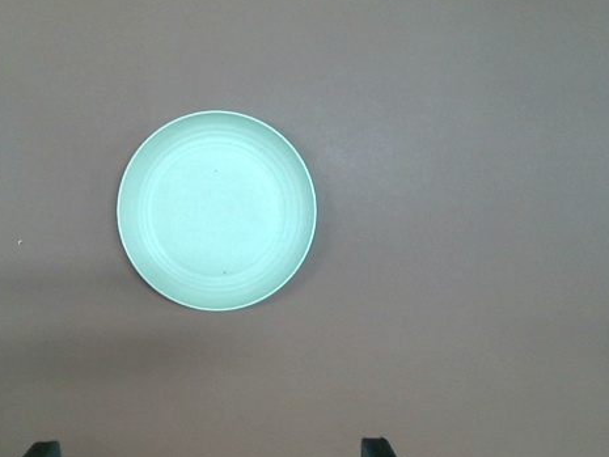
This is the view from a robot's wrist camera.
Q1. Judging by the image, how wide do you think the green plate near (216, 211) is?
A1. 22.5cm, roughly.

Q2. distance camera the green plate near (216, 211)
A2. Depth: 58.9cm.

